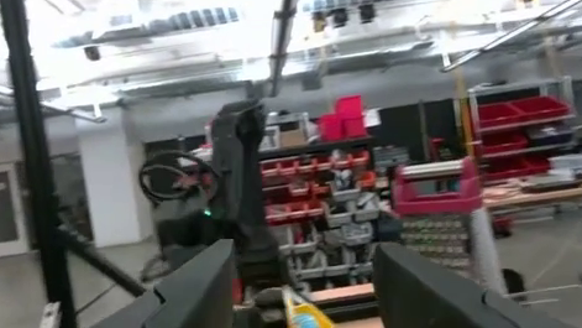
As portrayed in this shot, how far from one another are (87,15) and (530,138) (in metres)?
4.47

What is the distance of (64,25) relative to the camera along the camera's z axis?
3.75 m

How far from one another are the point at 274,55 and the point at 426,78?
6.059ft

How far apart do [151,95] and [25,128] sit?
15.152 feet

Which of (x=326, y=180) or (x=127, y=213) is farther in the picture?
(x=127, y=213)

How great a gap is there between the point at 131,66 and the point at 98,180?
154.9 cm

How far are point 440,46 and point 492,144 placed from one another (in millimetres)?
1457

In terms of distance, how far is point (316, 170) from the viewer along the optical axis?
90.82 inches

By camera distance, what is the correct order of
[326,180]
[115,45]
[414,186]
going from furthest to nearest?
1. [115,45]
2. [326,180]
3. [414,186]

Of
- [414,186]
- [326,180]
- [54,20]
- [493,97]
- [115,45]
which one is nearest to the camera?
[414,186]

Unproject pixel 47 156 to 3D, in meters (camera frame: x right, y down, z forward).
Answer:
(-0.424, -0.013, 0.666)

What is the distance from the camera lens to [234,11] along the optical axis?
4.00 meters

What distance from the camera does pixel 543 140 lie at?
4160 millimetres

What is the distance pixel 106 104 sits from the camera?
497.1cm

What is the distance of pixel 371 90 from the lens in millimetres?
4954

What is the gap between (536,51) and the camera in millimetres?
4974

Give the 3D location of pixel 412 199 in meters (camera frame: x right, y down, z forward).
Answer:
(0.180, 0.055, 0.611)

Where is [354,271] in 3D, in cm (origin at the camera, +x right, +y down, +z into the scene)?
(35.4, 61.2, 226.6)

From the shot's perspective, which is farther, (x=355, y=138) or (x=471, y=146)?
(x=471, y=146)

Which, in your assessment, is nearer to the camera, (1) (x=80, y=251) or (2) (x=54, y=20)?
(1) (x=80, y=251)

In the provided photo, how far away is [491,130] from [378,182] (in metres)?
2.36

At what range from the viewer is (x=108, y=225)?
16.074ft

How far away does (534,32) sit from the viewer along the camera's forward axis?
489.6 centimetres
